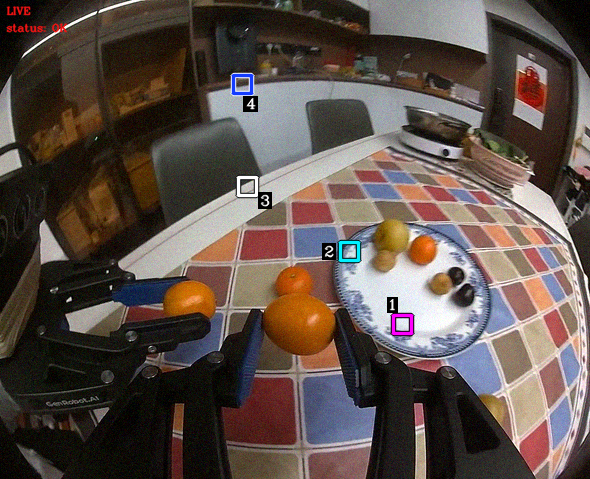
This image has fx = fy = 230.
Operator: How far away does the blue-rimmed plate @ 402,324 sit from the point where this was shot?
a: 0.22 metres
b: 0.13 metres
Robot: a
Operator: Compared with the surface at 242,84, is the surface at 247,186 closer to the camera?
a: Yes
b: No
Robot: a
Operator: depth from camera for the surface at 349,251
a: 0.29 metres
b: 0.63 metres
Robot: a
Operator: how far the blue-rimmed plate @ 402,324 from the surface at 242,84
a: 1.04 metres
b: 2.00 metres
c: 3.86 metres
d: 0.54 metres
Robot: a
